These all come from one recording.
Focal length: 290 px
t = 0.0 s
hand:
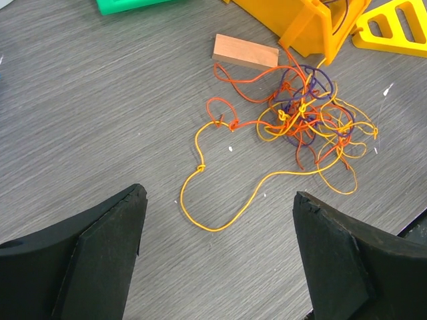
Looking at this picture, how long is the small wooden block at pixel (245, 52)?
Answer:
7.6 centimeters.
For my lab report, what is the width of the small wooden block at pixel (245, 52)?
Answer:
2.9 centimeters.
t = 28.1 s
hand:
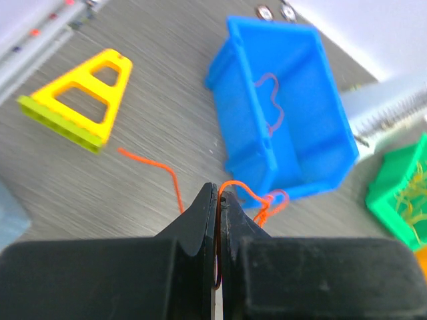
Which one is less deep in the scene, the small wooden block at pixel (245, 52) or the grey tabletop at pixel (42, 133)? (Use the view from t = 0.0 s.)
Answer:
The grey tabletop.
